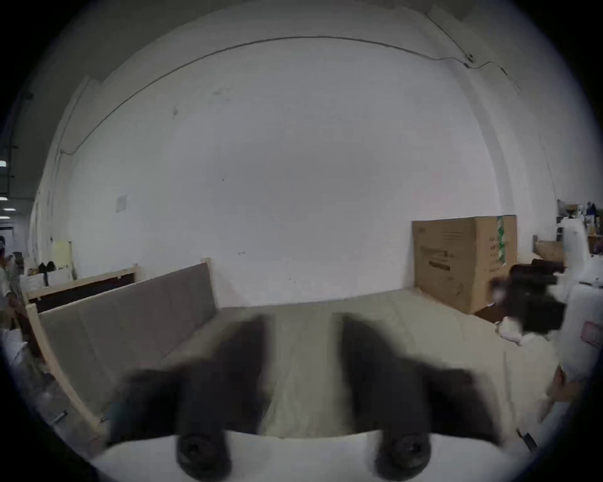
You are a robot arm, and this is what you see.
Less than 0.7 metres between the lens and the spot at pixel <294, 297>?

no

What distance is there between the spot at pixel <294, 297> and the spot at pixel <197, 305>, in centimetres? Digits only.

64.4

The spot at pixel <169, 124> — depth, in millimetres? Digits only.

1139

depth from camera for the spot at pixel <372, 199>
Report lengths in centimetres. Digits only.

116.5

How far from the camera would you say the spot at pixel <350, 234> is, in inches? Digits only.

46.6

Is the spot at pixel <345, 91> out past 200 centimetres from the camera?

no

